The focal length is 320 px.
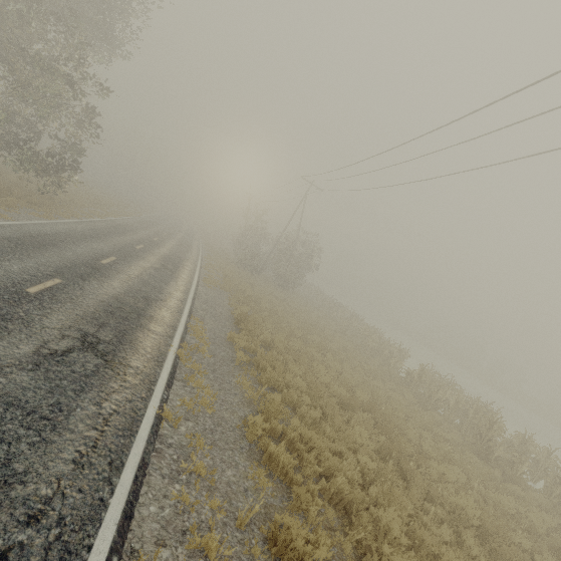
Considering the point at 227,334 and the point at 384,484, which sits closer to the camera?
the point at 384,484

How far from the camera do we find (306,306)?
92.8 ft

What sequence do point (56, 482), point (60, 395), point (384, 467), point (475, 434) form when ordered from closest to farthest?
point (56, 482) → point (60, 395) → point (384, 467) → point (475, 434)

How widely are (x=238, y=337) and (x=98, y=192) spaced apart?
3461 centimetres

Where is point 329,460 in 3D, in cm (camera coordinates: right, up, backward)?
(107, -393, -728)

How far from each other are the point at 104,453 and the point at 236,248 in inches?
1304

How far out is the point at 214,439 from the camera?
20.9 ft

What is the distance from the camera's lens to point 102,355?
6675 mm

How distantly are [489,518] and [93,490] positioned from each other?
9.34 m

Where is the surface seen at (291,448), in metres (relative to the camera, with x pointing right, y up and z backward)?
(0.23, -3.68, -7.29)

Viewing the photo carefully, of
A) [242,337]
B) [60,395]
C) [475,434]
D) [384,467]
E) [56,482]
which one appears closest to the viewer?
[56,482]

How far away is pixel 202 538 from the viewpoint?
430 cm

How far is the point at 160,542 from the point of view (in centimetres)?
404

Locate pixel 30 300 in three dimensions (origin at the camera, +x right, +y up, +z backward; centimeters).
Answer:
(-564, -44, -719)

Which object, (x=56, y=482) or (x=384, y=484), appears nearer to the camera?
(x=56, y=482)

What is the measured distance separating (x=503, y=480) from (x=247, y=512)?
39.5ft

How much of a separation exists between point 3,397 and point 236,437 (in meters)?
4.03

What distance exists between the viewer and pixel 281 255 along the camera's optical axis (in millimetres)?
33099

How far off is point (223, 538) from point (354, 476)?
3643 mm

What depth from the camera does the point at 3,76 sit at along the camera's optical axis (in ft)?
46.4

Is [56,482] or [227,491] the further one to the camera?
[227,491]

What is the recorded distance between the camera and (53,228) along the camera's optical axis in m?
13.8
